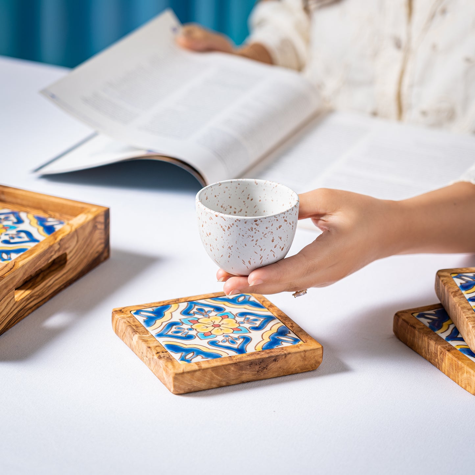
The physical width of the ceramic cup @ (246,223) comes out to 3 inches.
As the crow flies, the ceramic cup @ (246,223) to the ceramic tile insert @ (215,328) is 4 inches.
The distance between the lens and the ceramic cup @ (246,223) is 22 inches.
